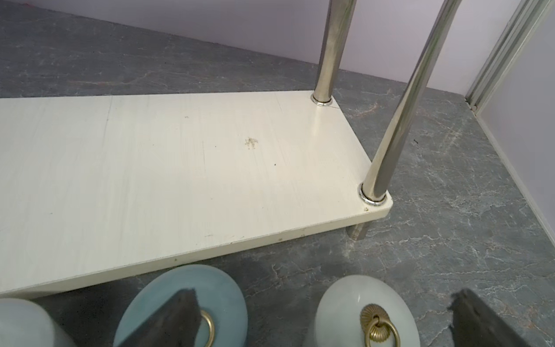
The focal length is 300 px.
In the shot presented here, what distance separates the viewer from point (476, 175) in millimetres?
447

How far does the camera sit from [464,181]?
0.434 metres

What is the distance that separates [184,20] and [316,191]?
47.0 centimetres

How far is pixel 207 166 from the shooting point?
309mm

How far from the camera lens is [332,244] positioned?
34.2 centimetres

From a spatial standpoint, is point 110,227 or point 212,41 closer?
point 110,227

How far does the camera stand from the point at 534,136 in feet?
1.503

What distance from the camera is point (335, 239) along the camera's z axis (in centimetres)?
34.7

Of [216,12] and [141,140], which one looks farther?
[216,12]

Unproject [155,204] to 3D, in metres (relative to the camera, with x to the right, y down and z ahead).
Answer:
(-0.102, 0.023, 0.276)

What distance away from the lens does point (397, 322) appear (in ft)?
0.675

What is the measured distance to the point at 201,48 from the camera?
1.925 feet

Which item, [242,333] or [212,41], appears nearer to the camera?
[242,333]

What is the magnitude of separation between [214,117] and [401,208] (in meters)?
0.265

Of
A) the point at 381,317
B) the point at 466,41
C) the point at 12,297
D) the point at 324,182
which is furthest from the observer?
the point at 466,41

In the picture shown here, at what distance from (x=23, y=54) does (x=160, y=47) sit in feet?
0.623

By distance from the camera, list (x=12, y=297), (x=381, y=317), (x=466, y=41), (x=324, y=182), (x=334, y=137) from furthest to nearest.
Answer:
(x=466, y=41) > (x=334, y=137) > (x=324, y=182) > (x=12, y=297) > (x=381, y=317)

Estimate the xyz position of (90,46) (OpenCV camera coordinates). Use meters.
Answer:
(-0.316, -0.207, 0.540)

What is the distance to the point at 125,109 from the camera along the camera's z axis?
349mm

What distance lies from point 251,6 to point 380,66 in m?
0.292

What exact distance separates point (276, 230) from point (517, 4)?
62.6 cm

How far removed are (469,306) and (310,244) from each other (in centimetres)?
26.3

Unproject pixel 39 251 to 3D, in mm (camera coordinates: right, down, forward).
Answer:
(-165, 49, 242)
